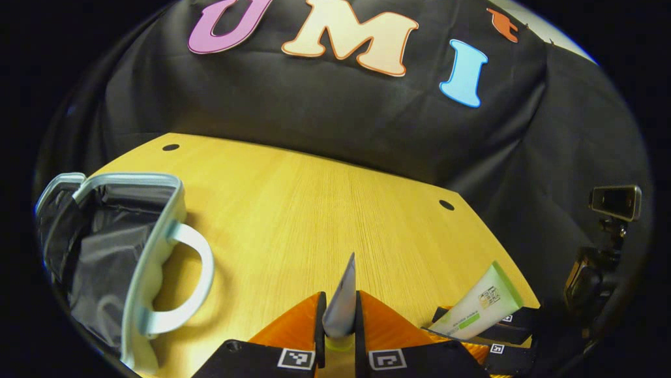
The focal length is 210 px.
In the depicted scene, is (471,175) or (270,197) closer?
(270,197)

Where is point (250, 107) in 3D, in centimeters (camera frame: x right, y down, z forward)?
(-24.7, -27.6, 53.5)

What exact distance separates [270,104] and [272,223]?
1.349ft

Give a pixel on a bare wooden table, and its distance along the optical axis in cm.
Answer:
[318,219], 35.8 cm

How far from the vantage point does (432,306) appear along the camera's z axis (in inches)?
8.97

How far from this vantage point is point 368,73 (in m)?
0.489

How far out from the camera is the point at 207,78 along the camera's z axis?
46.1 cm

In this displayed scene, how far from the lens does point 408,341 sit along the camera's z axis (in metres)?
0.066

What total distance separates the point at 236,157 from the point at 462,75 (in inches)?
28.24

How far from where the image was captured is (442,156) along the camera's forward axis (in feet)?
2.020

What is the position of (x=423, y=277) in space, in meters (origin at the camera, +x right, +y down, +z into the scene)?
(0.140, 0.157, 0.281)

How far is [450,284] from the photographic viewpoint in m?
0.273

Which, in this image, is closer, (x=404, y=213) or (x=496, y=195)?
(x=404, y=213)

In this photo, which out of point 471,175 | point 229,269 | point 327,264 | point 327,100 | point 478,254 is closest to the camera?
point 229,269

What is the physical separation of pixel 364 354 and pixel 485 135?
0.772 m

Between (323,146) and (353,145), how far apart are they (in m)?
0.089

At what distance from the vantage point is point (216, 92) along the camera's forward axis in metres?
0.495

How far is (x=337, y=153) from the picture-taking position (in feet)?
2.040
